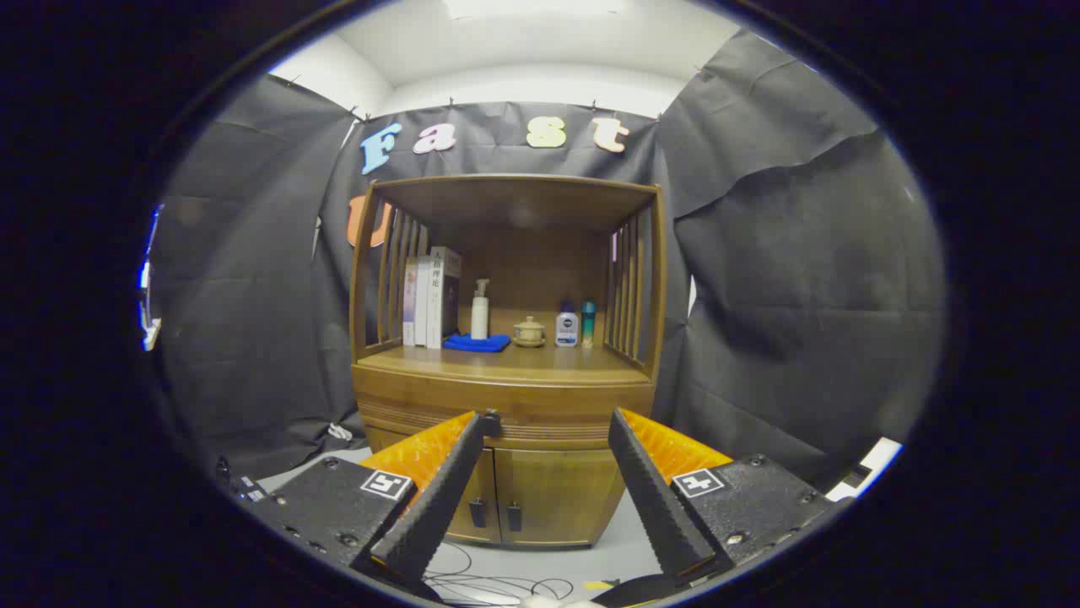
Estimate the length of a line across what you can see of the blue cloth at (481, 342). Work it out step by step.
True size ≈ 15.6 cm
Endpoints: (445, 342), (508, 343)
Size in pixels = √((508 - 445)² + (343 - 342)²) = 63 px
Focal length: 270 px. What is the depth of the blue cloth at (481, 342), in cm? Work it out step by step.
Depth = focal length × true size / size in pixels = 270 × 15.6 / 63 = 66.9 cm
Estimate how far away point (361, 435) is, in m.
1.024
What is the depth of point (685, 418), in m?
0.896
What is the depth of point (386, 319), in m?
0.544
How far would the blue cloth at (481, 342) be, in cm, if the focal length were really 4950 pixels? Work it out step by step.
Depth = focal length × true size / size in pixels = 4950 × 15.6 / 63 = 1225.7 cm
